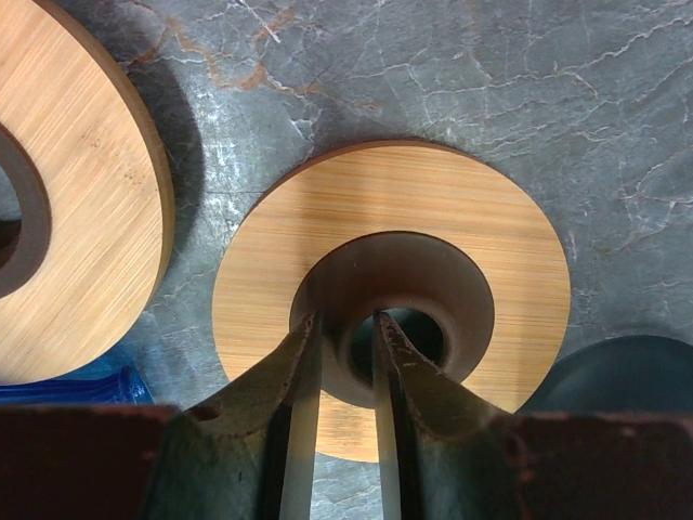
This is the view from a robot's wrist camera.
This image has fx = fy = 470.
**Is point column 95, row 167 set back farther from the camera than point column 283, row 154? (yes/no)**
No

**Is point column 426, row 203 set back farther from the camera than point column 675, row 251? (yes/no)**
No

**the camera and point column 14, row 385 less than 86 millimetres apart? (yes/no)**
No

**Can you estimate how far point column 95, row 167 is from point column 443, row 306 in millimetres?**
Approx. 104 millimetres

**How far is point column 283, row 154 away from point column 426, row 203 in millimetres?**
Approx. 47 millimetres

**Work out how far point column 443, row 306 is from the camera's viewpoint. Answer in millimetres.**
Approx. 144 millimetres

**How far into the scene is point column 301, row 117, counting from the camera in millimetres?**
Approx. 142 millimetres

